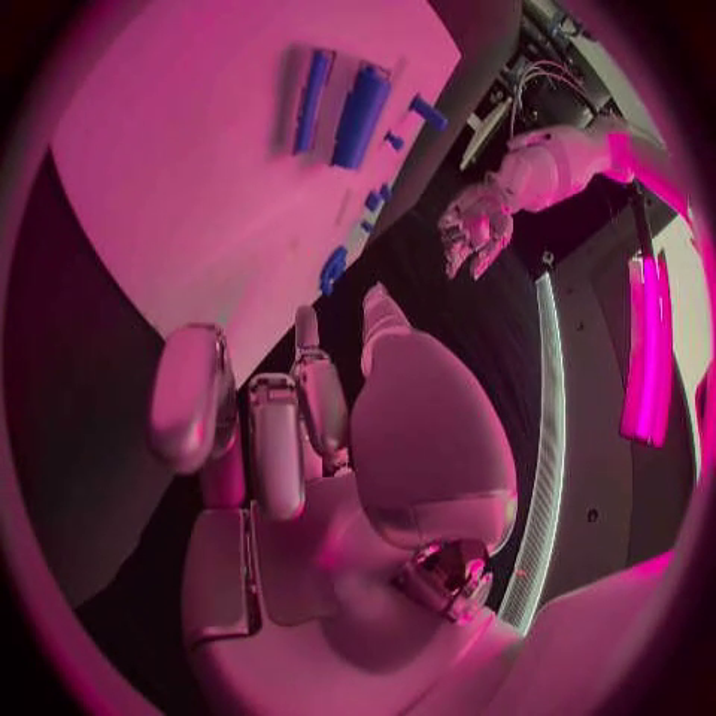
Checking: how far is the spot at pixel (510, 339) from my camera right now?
126.8 cm, roughly.
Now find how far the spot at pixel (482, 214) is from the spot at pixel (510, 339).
Approximately 140.4 cm.
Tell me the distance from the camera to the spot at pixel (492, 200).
It's 26.4 cm away.
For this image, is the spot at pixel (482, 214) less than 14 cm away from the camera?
No.
